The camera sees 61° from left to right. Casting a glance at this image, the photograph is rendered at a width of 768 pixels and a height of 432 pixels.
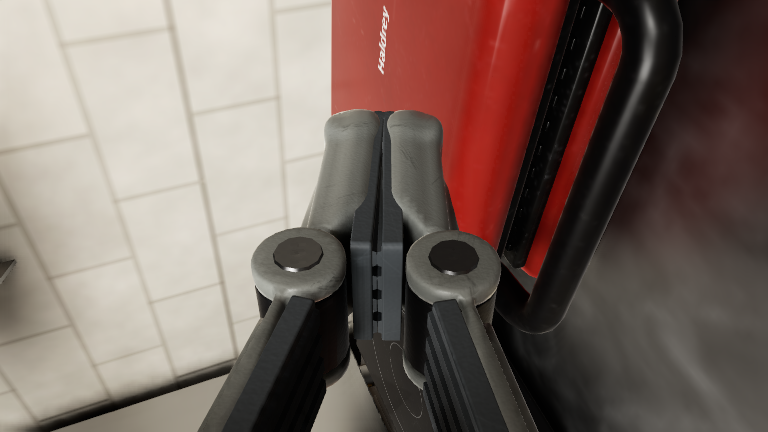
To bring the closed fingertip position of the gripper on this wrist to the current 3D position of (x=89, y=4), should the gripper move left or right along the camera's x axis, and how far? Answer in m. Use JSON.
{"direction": "left", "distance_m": 0.260}

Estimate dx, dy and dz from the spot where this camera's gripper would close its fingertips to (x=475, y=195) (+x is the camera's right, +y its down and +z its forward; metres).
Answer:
(0.051, -0.007, 0.225)

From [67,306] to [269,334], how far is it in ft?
2.736

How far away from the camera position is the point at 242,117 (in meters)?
0.727

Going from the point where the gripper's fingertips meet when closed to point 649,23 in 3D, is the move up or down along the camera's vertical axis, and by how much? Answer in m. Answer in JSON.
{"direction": "up", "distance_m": 0.065}

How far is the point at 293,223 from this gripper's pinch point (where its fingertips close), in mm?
759

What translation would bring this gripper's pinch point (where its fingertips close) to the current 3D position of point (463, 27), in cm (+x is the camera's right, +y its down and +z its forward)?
(3.8, -8.4, 17.1)

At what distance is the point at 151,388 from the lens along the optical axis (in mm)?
1023

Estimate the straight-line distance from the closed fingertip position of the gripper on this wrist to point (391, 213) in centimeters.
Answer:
2.5

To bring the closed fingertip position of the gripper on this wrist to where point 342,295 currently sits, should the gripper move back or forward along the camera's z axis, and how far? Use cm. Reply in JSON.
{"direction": "back", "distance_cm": 3.3}

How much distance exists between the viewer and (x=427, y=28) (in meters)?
0.343

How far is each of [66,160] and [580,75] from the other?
54.8cm

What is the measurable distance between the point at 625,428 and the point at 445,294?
1.446 ft

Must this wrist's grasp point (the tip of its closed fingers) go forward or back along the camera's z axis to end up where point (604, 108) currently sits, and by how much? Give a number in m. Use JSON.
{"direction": "forward", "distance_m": 0.130}

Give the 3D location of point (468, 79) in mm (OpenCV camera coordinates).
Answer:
(41, -67, 317)

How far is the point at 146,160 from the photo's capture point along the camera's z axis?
28.19 inches

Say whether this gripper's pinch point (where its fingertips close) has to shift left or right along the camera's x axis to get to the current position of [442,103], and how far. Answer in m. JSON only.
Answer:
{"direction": "right", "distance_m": 0.032}

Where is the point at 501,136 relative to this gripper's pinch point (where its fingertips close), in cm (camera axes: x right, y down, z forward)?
(6.0, -3.6, 19.5)

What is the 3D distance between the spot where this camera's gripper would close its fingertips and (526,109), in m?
0.206

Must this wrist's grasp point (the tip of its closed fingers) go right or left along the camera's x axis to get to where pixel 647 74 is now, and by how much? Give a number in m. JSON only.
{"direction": "right", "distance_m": 0.099}
